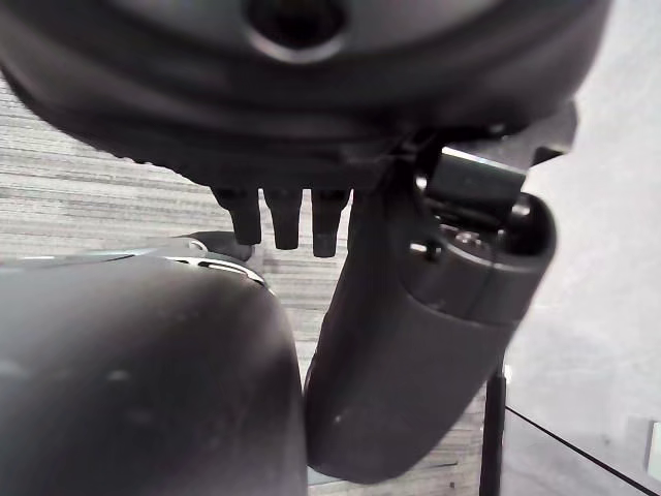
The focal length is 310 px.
Can you tell how far the spot at (234, 174) is from the camera (centimetres)? 6.8 cm
How far off is the spot at (241, 123) from whoever took this picture (centimetres)? 5.2 cm
Camera distance of the spot at (105, 330) (centimetres)? 7.8 cm
The spot at (8, 313) or the spot at (291, 237), which one's closer? the spot at (8, 313)
How far is it from the spot at (291, 237) over to the spot at (241, 123) (centimetres)? 10.3 cm
What distance separates the spot at (199, 163) from the spot at (234, 174) (centimetres)? 0.7 cm
Camera-to-spot at (199, 163) range (centimetres)? 6.4 cm
Please verify whether the lens is less than 4 cm from the spot at (259, 147). Answer yes or no. no
